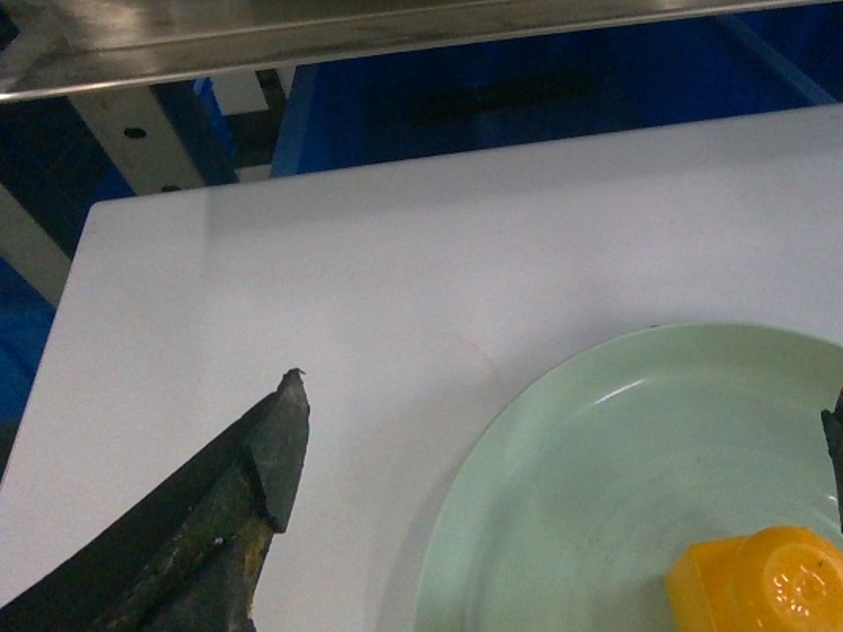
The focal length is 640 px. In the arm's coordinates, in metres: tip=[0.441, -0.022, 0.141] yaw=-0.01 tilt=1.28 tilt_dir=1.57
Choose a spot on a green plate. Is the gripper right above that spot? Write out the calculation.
Green plate: pixel (669, 439)
Spot straight below the gripper: (557, 599)
Gap right in the image ≈ 0.039 m
Gap up in the image ≈ 0.045 m
Image right, in the arm's axes = (cos(yaw), sin(yaw)) = (cos(-0.01), sin(-0.01)) = (1.000, -0.010)
Image up, in the arm's axes = (-sin(yaw), cos(yaw)) = (0.010, 1.000)
Move = gap right × image right + gap up × image up = 0.039 × (1.000, -0.010) + 0.045 × (0.010, 1.000) = (0.039, 0.045) m
New position = tip + move = (0.441, -0.022) + (0.039, 0.045) = (0.480, 0.023) m
Distance to move = √(0.039² + 0.045²) = 0.060 m
Lined up (within 0.02 m)? 0.060 ≥ 0.02, so no
